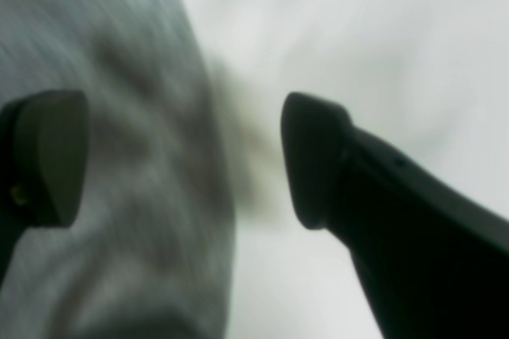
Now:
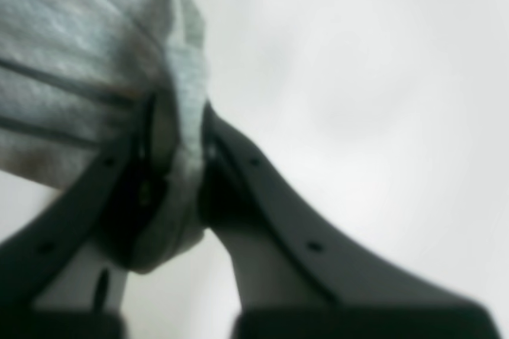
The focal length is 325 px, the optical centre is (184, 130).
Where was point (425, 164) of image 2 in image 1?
out of view
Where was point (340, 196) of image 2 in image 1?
out of view
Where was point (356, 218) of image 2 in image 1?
out of view
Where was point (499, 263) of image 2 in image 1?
out of view
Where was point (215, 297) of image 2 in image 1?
out of view
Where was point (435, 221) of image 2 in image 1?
out of view
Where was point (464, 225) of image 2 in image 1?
out of view
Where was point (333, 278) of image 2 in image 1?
on the gripper
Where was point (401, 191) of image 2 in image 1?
out of view
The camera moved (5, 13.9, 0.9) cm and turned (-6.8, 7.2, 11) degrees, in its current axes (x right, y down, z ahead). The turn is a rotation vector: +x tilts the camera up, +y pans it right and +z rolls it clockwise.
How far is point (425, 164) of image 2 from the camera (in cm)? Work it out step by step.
In image 1: out of view, so can't triangulate
Depth ≈ 17.8 cm
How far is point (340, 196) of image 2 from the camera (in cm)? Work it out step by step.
In image 1: out of view, so can't triangulate
Depth ≈ 17.8 cm
